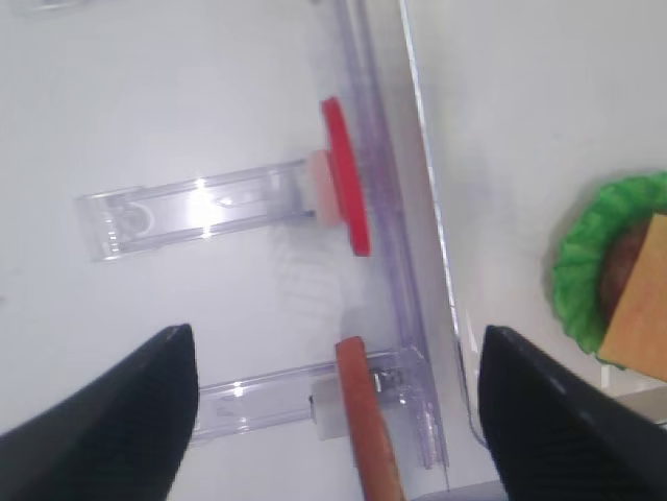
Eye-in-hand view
What's the camera's distance to pixel <541, 304>?
A) 150 mm
B) 327 mm
C) 69 mm
B)
What is the true 3D distance from pixel <494, 190> to pixel <164, 80>?
A) 204 mm
B) 95 mm
A)
what is distance of pixel <164, 80> to the camera
A) 174 mm
B) 105 mm
C) 481 mm
D) 289 mm
D)
distance from camera to pixel <607, 452>?
A) 110 mm
B) 69 mm
B)
Find out if pixel <90, 467> is farther than 110 mm from the camera
A) Yes
B) No
B)
I need to know: is pixel <494, 190> over 200 mm from the camera?
A) No
B) Yes
B)
how far away is pixel <642, 55> from the camera in this shot
A) 101 mm
B) 58 mm
C) 299 mm
D) 174 mm
C)
